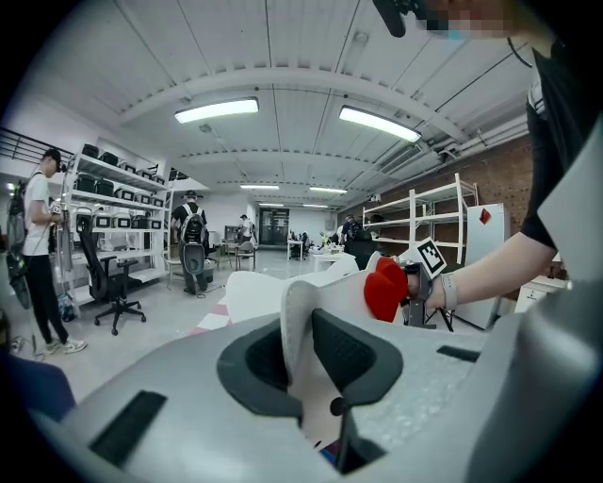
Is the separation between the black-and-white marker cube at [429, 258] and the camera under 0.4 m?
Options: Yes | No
Yes
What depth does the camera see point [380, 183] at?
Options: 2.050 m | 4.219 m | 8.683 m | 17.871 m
4.219 m
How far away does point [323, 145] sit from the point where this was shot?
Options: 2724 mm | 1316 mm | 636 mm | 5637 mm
2724 mm
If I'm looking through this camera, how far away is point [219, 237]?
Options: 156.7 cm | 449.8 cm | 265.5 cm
449.8 cm
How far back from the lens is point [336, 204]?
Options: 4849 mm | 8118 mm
4849 mm
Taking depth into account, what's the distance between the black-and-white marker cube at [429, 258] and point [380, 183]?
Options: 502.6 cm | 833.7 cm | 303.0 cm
502.6 cm
